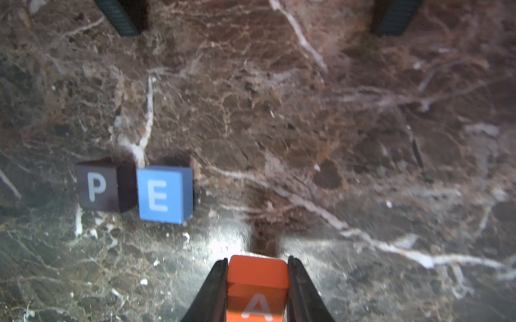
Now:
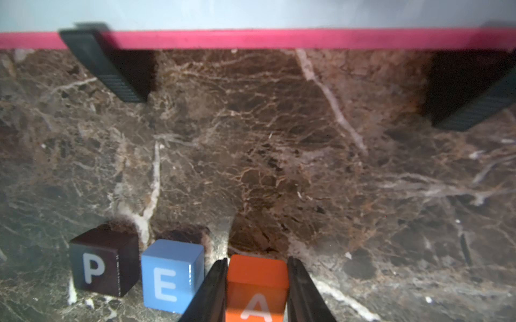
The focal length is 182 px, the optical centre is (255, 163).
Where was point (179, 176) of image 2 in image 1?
[170, 106]
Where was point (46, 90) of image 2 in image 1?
[56, 36]
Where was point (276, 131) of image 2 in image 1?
[250, 57]
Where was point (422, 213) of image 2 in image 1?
[377, 123]
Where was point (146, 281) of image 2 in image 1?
[141, 196]
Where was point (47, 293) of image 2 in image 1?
[56, 227]
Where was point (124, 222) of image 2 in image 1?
[122, 152]
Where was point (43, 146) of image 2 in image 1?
[53, 87]
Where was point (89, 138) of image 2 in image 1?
[92, 77]
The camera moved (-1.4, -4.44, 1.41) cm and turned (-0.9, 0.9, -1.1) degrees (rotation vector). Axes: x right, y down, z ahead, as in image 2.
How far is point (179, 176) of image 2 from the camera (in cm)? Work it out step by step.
Match in image 1: (170, 106)
Lens distortion: small
Corrected for the turn = (170, 106) rotated by (0.9, -0.9, 1.1) degrees = (167, 101)
Parallax in y = 101 − 176 = -75 px
Pixels from centre = 101 − 163 = -62 px
Depth = (focal length × move down − pixels from centre × move ahead) ÷ parallax = (182 × (-4.44) − (-62) × 1.41) ÷ (-75) = (-808.08 − (-87.42)) ÷ (-75) = -720.66 ÷ (-75) = 9.6 cm
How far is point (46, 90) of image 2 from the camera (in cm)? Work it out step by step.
Match in image 1: (56, 36)
Lens distortion: small, but non-square pixels can throw off triangulation
Depth by eye ≈ 10.4 cm
